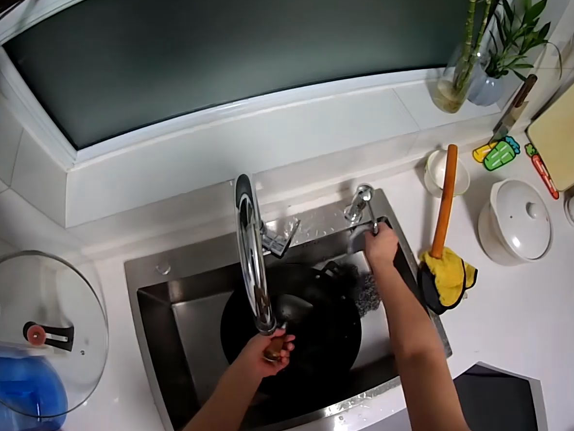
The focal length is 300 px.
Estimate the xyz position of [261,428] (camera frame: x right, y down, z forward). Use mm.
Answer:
(-47, 423, 481)

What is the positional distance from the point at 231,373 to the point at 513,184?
721 millimetres

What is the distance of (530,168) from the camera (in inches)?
29.32

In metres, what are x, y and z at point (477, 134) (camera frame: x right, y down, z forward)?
(0.583, -0.233, 0.753)

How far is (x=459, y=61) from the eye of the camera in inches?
21.46

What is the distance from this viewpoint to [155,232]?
23.70 inches

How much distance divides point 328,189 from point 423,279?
12.04 inches

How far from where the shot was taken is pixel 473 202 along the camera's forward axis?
2.275ft

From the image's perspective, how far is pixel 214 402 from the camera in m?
0.38

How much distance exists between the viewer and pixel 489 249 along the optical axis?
613 mm

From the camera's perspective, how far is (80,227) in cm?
52.6

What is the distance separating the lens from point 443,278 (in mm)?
580

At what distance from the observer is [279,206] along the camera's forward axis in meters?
0.68

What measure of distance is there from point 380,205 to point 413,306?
1.016 feet

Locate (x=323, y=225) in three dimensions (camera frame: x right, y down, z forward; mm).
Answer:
(82, 22, 669)

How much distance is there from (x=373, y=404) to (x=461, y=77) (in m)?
0.75

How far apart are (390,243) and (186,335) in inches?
22.14

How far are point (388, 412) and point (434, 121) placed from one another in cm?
66.7
